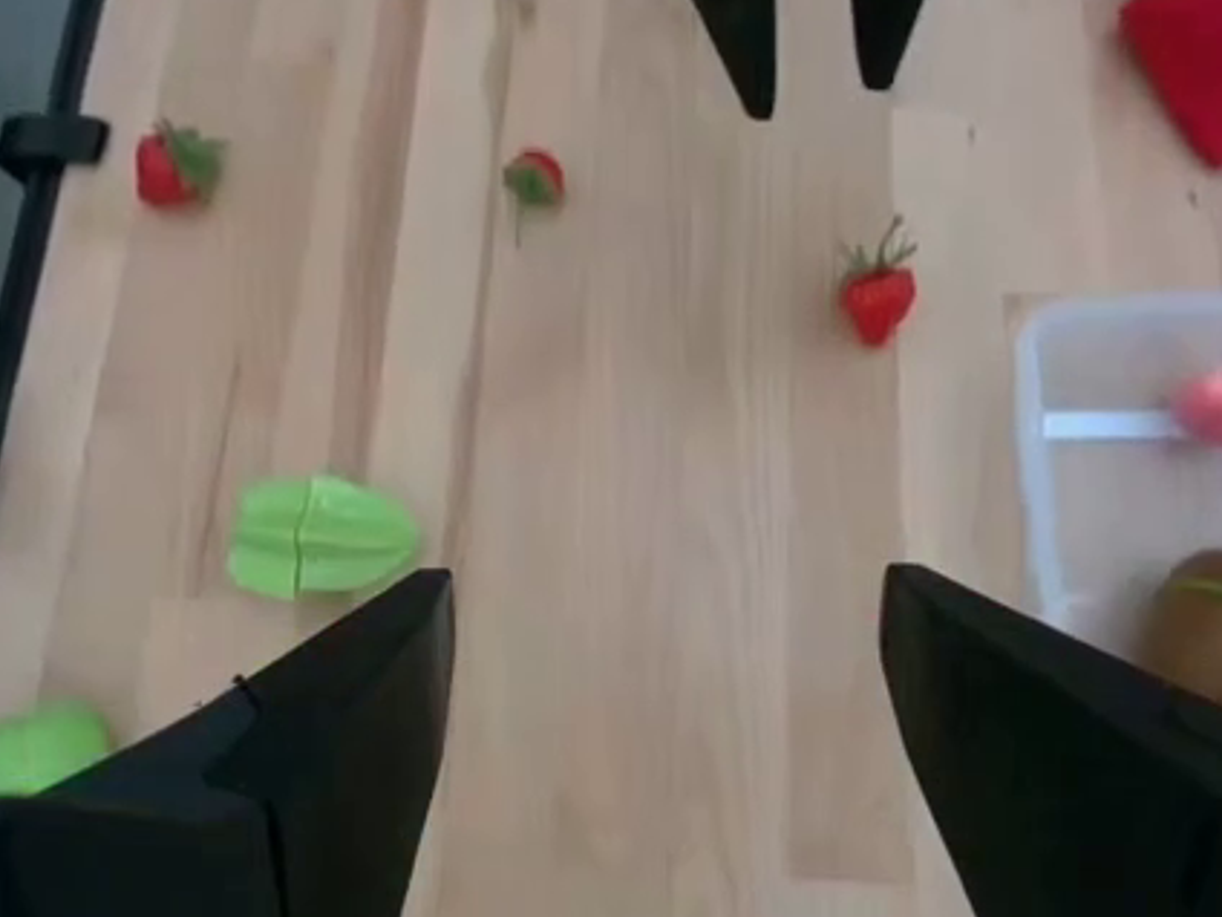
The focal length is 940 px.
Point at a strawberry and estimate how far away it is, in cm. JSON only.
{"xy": [177, 154], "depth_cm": 44.7}
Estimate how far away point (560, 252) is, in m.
0.443
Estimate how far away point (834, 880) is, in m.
0.360
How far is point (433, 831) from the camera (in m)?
0.380
